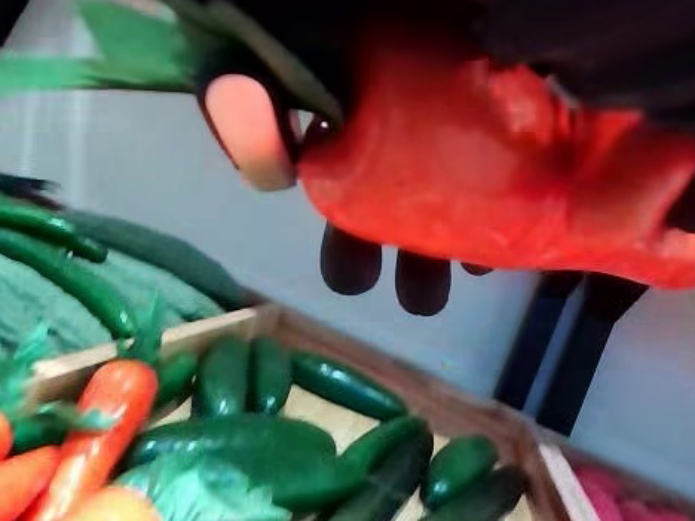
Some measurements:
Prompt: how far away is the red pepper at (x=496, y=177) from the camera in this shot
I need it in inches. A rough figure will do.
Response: 4 in

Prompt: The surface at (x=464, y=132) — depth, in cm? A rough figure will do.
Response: 9 cm

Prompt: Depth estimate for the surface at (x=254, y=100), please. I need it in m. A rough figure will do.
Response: 0.10 m

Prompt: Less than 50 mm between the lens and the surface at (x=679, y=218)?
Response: nope

